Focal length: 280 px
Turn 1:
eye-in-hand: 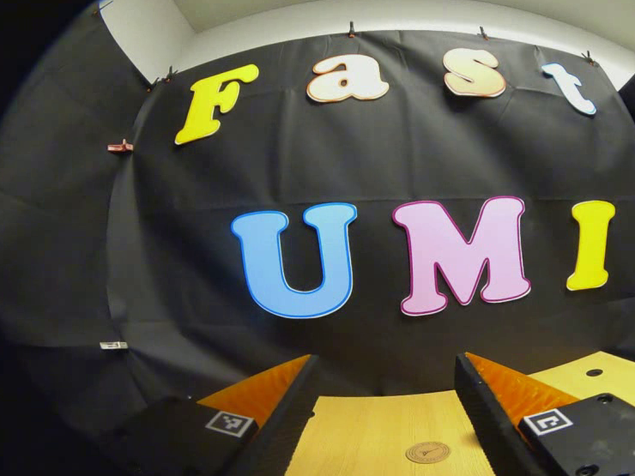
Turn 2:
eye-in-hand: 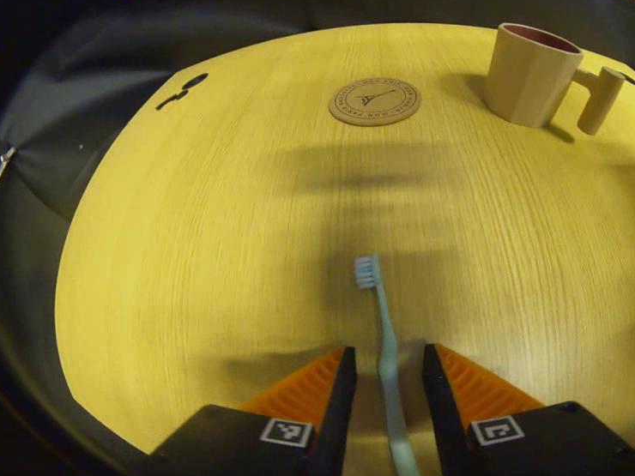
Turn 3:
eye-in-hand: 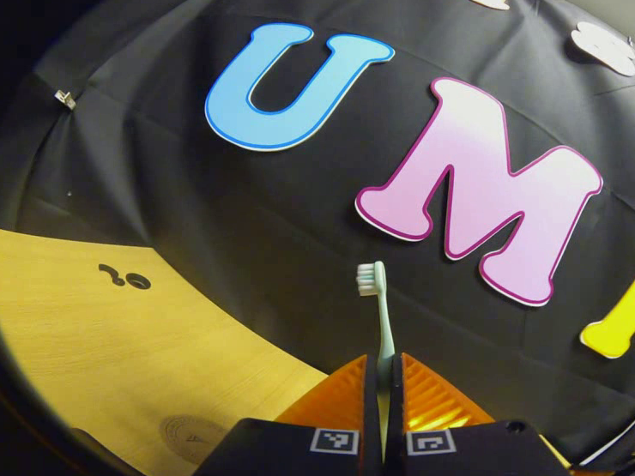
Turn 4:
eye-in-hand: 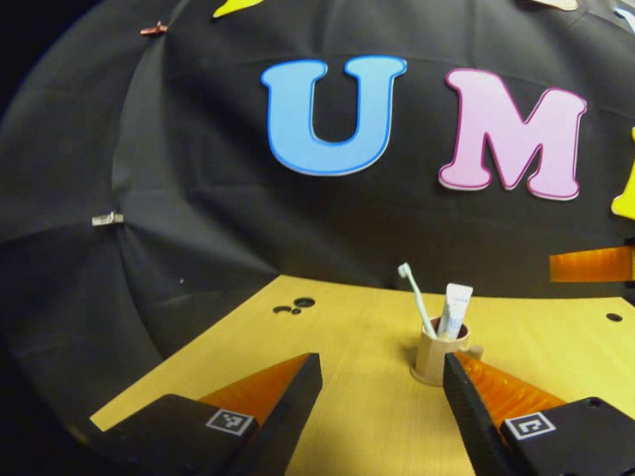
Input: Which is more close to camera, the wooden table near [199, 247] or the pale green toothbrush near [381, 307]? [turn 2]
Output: The pale green toothbrush
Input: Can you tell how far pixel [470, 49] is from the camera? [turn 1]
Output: 61.0 centimeters
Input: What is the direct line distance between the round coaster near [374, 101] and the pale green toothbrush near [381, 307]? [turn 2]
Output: 23.0 centimeters
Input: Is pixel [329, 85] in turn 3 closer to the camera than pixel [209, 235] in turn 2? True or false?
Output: False
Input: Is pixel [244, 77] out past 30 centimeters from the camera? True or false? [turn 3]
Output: True
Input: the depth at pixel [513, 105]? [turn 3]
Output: 31.9 centimeters
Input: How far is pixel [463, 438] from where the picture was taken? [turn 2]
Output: 5.8 centimeters
